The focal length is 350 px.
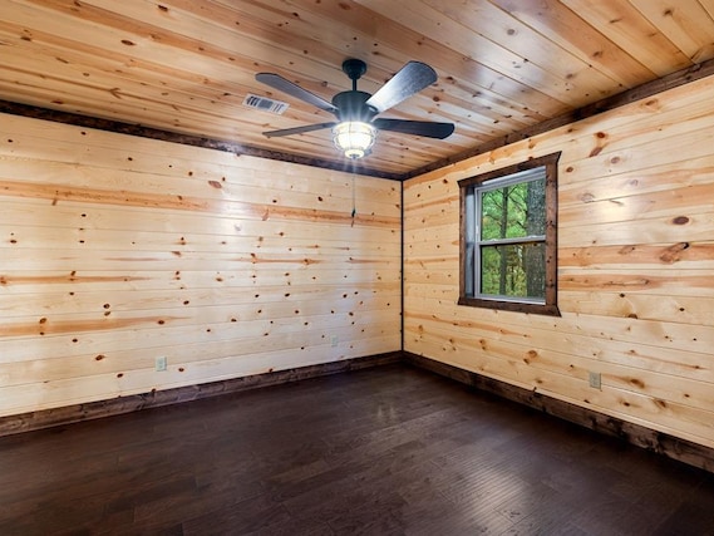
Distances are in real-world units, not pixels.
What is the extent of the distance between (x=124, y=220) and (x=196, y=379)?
5.32 feet

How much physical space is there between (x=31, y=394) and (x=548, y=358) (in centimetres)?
425

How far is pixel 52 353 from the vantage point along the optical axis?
2.99m

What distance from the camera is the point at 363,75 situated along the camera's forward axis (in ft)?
7.67

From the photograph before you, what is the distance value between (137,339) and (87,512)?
1586 mm

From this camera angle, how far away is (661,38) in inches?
75.9

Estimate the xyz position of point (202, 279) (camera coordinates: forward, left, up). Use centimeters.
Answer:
(356, 151, -11)

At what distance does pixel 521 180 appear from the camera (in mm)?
3406

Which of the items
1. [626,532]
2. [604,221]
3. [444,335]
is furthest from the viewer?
[444,335]

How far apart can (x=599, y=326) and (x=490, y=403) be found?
1189 millimetres

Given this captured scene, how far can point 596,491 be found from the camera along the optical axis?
1991 mm

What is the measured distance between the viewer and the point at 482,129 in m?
3.24

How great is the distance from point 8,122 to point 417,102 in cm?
316

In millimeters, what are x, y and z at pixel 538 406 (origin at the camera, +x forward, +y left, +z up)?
(3076, -1619, -1224)

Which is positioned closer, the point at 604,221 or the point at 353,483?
the point at 353,483

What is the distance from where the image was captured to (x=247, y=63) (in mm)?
2246

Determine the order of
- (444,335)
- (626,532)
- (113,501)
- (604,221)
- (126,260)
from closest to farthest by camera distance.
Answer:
(626,532) < (113,501) < (604,221) < (126,260) < (444,335)

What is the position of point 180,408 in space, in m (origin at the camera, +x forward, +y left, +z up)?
(3.29, 1.60, -1.28)

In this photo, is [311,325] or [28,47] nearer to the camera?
[28,47]

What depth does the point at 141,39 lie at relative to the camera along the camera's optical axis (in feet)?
6.76

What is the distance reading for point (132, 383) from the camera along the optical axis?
3.26 metres

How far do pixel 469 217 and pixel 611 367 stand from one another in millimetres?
1938
